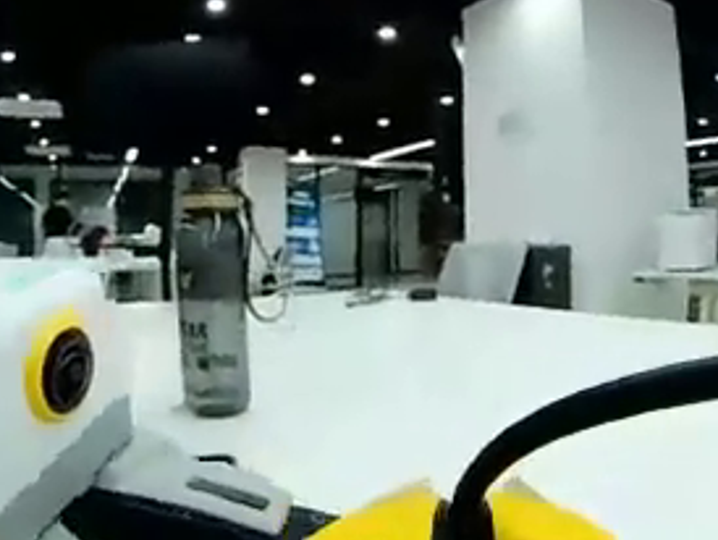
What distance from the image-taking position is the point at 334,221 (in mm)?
5419

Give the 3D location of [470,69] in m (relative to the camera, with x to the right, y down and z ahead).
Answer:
(0.683, -1.274, 3.304)

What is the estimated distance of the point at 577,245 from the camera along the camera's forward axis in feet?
8.847

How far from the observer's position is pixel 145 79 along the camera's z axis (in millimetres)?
5092

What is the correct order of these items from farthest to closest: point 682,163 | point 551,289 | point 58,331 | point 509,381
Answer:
point 682,163 → point 551,289 → point 509,381 → point 58,331

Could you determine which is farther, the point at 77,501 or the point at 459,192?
the point at 459,192

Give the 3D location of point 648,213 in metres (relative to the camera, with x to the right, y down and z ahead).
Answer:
(1.648, -0.309, 2.853)

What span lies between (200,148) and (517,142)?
13.256 ft

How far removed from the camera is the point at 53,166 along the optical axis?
618.7cm

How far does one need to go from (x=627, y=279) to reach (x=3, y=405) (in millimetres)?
3079

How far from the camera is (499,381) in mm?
689

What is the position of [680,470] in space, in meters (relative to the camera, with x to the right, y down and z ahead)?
(0.238, 0.162, 0.355)

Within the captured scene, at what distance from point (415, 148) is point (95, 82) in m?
3.458

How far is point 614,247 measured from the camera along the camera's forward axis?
2.728 metres

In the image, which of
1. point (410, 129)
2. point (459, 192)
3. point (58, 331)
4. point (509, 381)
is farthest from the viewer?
point (410, 129)

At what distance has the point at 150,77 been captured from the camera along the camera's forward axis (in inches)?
199.22

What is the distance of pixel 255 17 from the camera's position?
4.078 metres

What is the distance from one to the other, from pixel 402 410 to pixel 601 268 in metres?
2.429

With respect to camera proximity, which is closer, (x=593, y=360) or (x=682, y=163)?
(x=593, y=360)

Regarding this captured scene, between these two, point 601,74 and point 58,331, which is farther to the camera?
point 601,74

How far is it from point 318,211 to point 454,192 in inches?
81.30

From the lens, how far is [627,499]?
12.92 inches

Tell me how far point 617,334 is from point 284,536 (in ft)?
3.093
